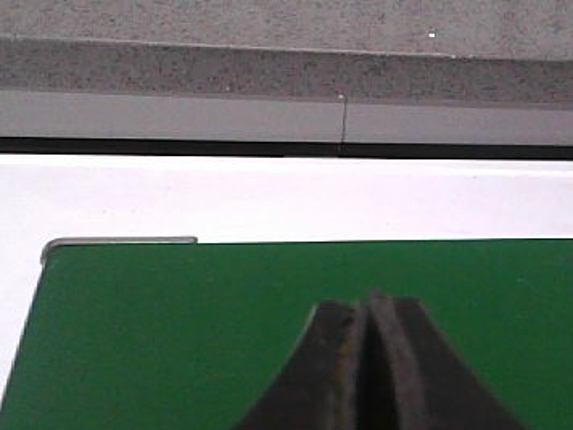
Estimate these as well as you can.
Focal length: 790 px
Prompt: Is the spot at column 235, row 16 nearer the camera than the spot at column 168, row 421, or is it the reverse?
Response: spot at column 168, row 421

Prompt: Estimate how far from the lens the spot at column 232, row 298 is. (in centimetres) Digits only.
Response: 40.7

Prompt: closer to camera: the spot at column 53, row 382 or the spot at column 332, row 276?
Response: spot at column 53, row 382

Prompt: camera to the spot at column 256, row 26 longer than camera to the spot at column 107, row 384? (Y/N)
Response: Y

